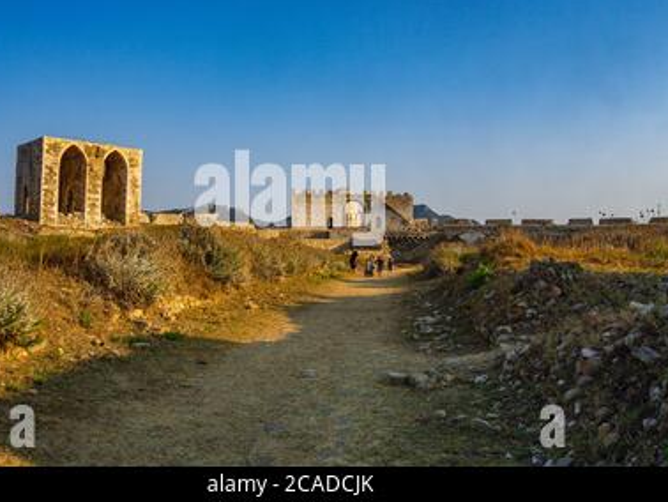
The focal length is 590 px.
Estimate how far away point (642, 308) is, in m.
6.199
